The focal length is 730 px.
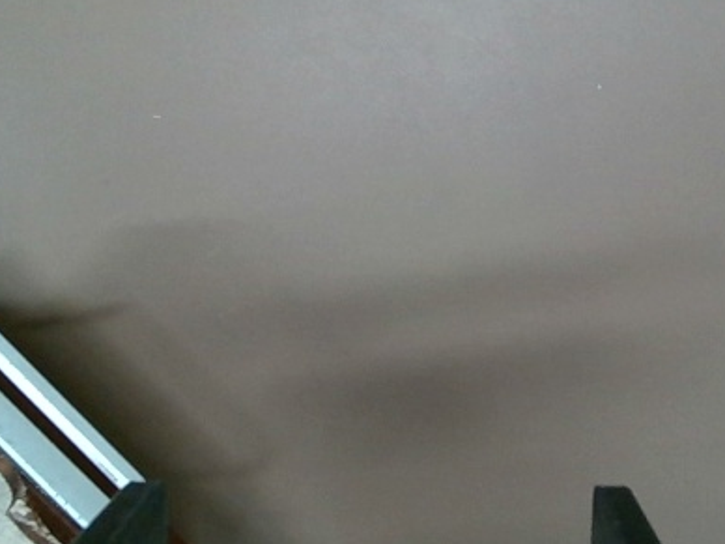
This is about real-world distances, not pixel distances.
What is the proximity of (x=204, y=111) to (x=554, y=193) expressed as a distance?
0.274 meters

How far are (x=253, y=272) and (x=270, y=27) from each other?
0.618 ft

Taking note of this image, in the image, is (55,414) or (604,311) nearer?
(55,414)

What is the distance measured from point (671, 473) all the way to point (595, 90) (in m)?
0.315

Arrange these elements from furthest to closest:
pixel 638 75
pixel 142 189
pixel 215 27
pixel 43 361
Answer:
pixel 43 361 → pixel 142 189 → pixel 215 27 → pixel 638 75

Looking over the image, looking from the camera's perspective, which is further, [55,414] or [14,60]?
[14,60]

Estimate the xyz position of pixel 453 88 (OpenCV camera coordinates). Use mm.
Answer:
(68, -137, 531)

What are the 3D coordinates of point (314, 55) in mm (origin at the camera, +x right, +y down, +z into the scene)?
(-35, -162, 538)

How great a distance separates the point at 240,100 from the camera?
0.554 m

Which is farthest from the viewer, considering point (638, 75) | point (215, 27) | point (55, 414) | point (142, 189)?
point (142, 189)

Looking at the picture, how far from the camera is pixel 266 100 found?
551 millimetres

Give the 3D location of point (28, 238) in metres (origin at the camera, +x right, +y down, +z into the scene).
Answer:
(-0.265, -0.028, 0.602)

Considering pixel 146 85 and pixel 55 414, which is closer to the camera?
pixel 55 414

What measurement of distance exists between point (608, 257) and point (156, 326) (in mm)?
364

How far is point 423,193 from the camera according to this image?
552mm

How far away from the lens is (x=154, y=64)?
1.823ft

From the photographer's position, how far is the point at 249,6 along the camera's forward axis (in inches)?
21.12

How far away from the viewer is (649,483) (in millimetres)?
582

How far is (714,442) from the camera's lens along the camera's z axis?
0.568m

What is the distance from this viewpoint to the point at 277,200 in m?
0.568

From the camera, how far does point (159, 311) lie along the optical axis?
1.974 ft

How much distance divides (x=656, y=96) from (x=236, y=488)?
0.463m

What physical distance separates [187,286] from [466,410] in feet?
0.801
